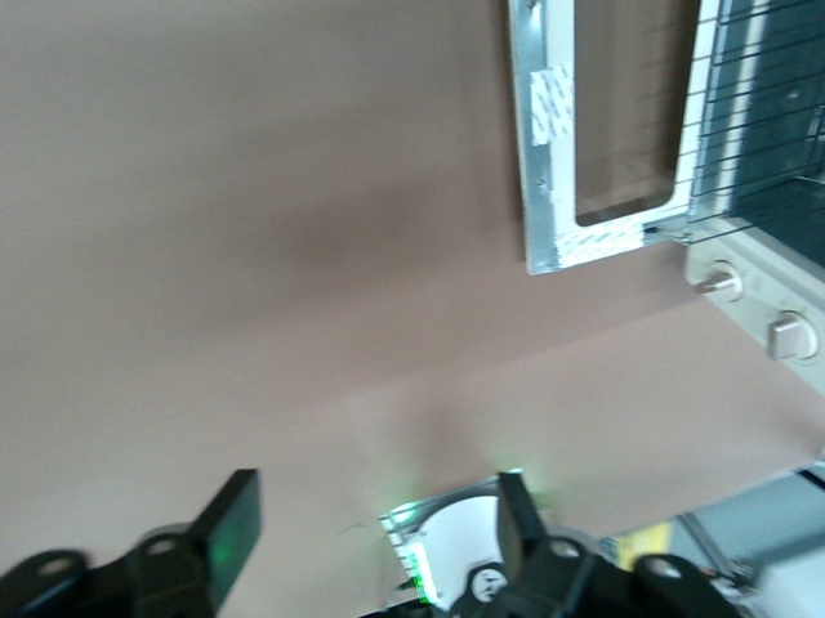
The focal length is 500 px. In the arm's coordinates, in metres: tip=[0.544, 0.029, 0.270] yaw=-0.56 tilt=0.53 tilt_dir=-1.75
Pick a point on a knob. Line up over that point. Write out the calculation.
Knob: at (792, 335)
Where the gripper would land: (326, 180)
Offset right in the picture ≈ 0.309 m
Offset up in the picture ≈ -0.092 m
Picture right, in the arm's axes = (cos(yaw), sin(yaw)) = (cos(-0.56), sin(-0.56)) = (0.847, -0.531)
Picture up, in the arm's axes = (-sin(yaw), cos(yaw)) = (0.531, 0.847)
Move = offset right * picture right + offset up * picture up = 0.309 * (0.847, -0.531) + (-0.092) * (0.531, 0.847) = (0.213, -0.242) m
New position = tip + move = (0.544, 0.029) + (0.213, -0.242) = (0.757, -0.213) m
Length of the move = sqrt(0.213^2 + (-0.242)^2) = 0.322 m
Already lined up (within 0.02 m)? 0.322 >= 0.02, so no
